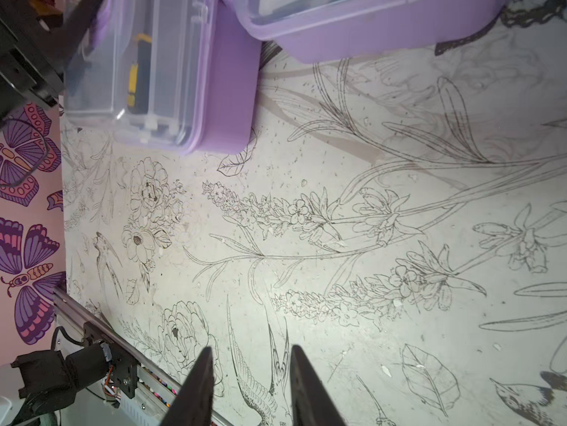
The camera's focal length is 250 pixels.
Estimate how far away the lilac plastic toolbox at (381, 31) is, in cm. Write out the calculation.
True size ≈ 14.8 cm
Edge pixels: (248, 31), (476, 31)
Size in the image = 476 - 248 = 228 px
Depth = focal length * true size / size in the image = 250 * 14.8 / 228 = 16.2 cm
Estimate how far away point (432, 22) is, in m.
0.152
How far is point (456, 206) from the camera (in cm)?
17.3
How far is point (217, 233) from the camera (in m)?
0.310
